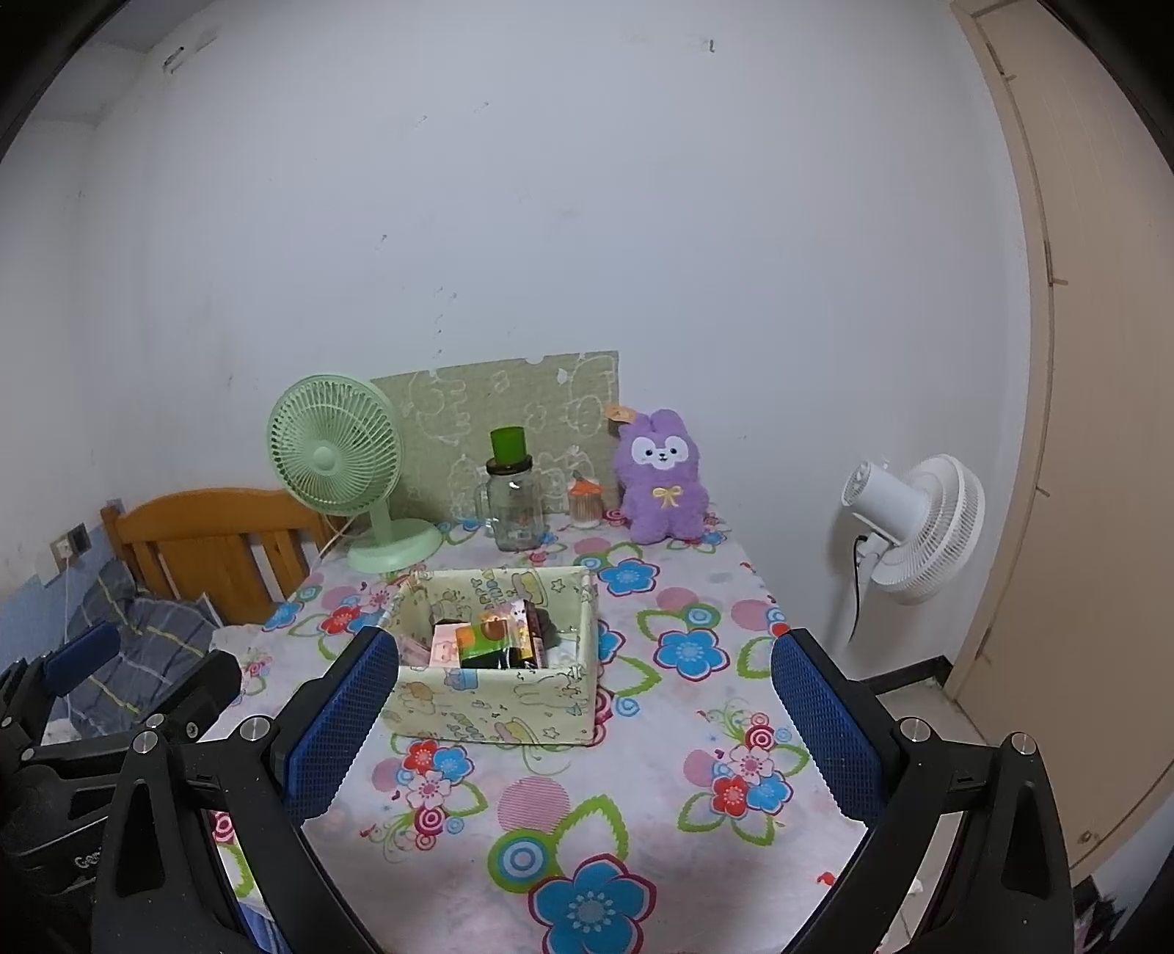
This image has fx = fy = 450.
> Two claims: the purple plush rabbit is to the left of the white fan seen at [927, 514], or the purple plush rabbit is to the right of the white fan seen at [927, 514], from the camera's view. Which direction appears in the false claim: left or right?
right
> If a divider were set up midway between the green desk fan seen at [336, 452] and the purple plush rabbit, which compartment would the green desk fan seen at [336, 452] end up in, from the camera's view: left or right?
left
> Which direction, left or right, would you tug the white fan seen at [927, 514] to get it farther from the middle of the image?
right
